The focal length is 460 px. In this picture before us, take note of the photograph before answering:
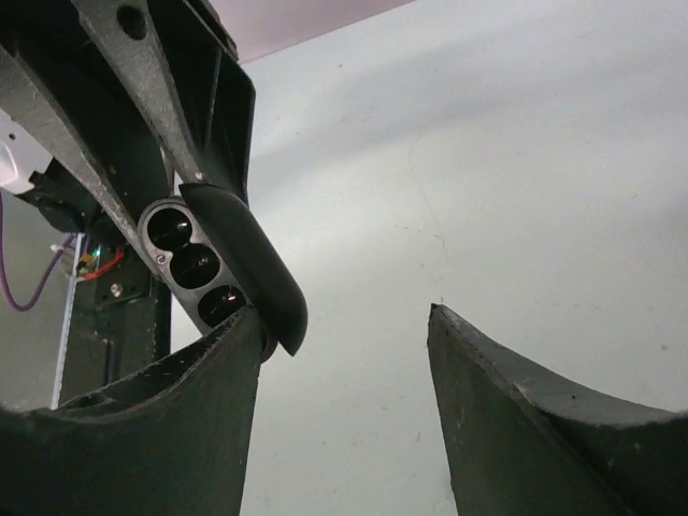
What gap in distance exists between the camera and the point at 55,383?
0.520 meters

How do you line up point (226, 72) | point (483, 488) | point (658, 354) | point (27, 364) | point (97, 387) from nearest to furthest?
point (483, 488), point (226, 72), point (658, 354), point (97, 387), point (27, 364)

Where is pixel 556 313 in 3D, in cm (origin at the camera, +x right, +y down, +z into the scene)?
(18.7, 4.9, 40.4)

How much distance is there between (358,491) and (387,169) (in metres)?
0.330

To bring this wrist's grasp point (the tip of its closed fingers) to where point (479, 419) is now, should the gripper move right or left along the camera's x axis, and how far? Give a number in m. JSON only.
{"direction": "right", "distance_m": 0.027}

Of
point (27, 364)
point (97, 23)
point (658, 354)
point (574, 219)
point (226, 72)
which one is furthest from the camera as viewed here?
point (27, 364)

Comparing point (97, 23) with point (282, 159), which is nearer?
point (97, 23)

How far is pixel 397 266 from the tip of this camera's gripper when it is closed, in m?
0.324

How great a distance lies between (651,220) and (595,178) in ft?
0.213

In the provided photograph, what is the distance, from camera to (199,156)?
0.510ft

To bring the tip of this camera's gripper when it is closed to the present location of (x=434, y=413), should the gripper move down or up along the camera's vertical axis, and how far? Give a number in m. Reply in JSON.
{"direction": "down", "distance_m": 0.116}

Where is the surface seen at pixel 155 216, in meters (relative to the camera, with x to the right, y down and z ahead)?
(-0.063, -0.014, 0.155)

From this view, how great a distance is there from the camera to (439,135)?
0.525m

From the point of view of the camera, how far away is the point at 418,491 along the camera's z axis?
0.374m

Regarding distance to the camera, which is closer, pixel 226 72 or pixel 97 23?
pixel 97 23

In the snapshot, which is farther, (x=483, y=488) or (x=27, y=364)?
(x=27, y=364)

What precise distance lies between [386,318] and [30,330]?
448 millimetres

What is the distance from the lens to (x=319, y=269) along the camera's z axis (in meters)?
0.492

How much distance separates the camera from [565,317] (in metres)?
0.400

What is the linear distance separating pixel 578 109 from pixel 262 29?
46.0 cm

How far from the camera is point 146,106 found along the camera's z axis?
14.8cm

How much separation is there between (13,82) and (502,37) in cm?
55.6

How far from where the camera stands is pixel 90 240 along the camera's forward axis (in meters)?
0.599

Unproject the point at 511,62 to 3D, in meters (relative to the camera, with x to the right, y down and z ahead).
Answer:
(0.196, -0.229, 0.540)

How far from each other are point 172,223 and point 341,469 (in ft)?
1.034

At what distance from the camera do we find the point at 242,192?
0.179 m

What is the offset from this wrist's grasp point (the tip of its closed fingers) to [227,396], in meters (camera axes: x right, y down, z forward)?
(-0.026, 0.013, -0.048)
